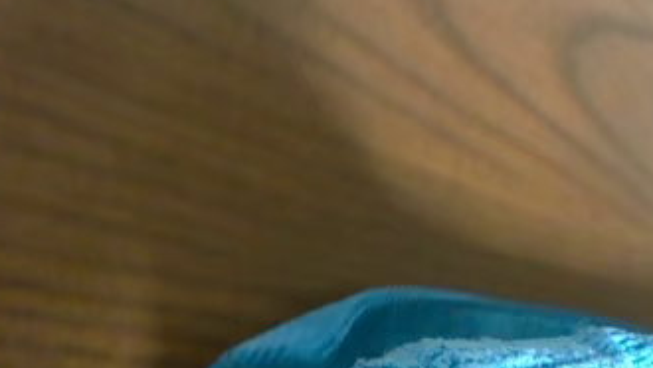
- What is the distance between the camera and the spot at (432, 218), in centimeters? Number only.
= 19.6
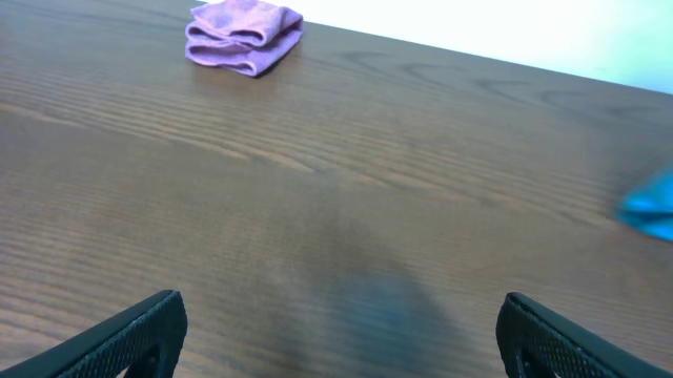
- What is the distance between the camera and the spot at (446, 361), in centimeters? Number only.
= 22.0
